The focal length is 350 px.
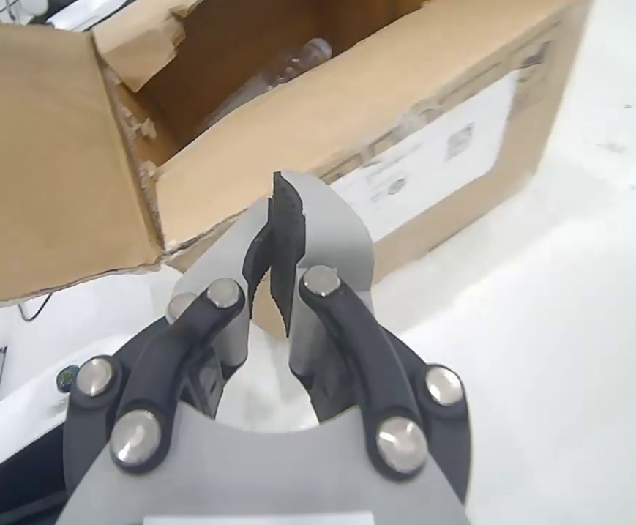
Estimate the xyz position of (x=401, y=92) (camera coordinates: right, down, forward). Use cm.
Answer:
(3.8, -7.6, 15.4)

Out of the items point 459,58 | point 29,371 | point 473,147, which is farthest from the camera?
point 29,371

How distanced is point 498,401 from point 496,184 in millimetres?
138

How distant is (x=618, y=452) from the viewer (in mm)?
213

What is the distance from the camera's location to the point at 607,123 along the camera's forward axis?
11.22 inches

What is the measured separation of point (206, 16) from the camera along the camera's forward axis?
264 millimetres

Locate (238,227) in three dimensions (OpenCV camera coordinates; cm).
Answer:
(-2.6, -1.0, 10.8)

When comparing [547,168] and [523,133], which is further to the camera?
[547,168]

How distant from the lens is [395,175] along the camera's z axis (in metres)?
0.180

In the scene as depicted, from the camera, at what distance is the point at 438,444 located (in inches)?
2.77

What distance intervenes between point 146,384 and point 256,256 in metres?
0.046

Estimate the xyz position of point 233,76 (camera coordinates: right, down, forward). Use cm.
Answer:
(-8.3, -17.8, 31.1)

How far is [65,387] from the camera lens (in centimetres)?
59.6

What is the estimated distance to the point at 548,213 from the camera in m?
0.271

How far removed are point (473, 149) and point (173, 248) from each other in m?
0.169

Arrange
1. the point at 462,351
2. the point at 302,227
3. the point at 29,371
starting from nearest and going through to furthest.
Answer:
the point at 302,227 < the point at 462,351 < the point at 29,371

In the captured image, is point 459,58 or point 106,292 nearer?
point 459,58

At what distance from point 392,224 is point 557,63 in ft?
0.400

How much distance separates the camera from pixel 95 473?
2.27 inches

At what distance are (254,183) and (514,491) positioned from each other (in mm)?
222

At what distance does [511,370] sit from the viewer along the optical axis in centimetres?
24.1

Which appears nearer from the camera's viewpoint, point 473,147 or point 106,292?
point 473,147

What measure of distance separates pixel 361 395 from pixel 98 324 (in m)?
1.217
